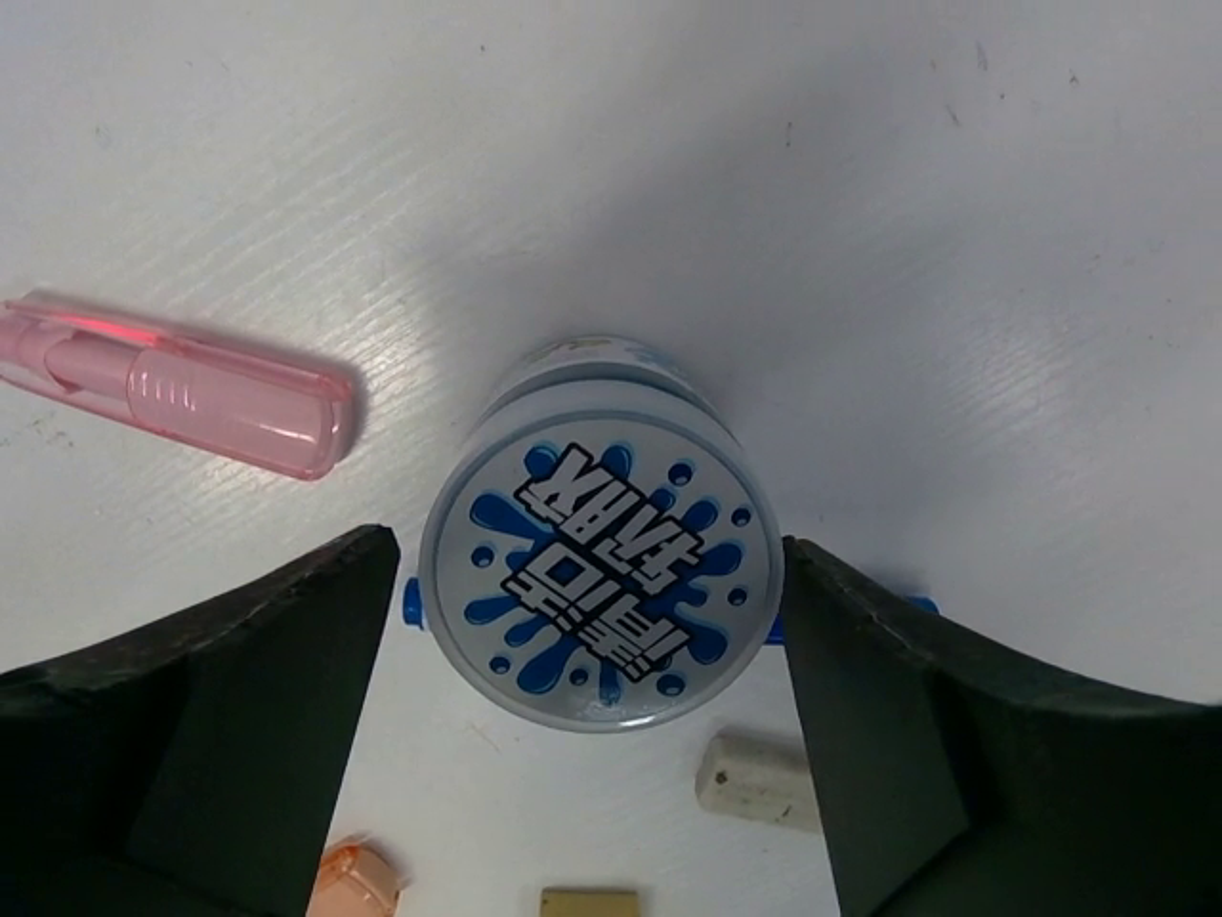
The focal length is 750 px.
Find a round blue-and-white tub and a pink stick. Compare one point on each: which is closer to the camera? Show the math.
Round blue-and-white tub: at (600, 562), depth: about 12.8 cm
Pink stick: at (182, 384), depth: about 17.5 cm
Compare the depths: 12.8 < 17.5
Closer: round blue-and-white tub
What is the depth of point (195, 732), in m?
0.08
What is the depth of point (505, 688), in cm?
13.5
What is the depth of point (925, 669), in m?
0.08
